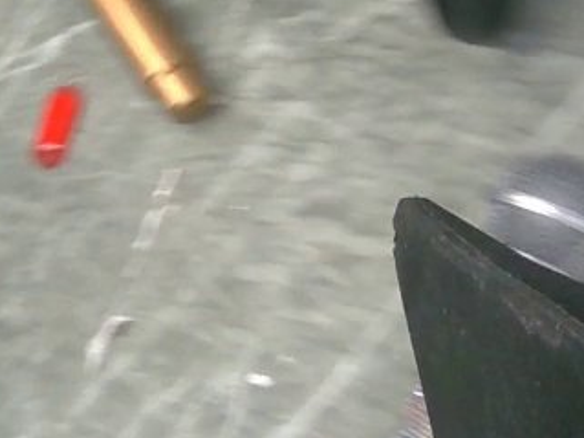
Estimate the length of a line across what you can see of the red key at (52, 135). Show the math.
Physical span ≈ 4.8 cm
Edges: (43, 165), (68, 86)
Apparent span = √((68 − 43)² + (165 − 86)²) = 83 px
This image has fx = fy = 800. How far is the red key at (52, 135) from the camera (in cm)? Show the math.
Distance from the camera = focal length × physical span ÷ apparent span = 800 × 4.8 ÷ 83 = 46.3 cm
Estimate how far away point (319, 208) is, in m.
0.38
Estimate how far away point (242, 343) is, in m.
0.37
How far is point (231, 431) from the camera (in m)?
0.35
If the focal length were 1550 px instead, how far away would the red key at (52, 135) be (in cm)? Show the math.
Distance from the camera = focal length × physical span ÷ apparent span = 1550 × 4.8 ÷ 83 = 89.6 cm
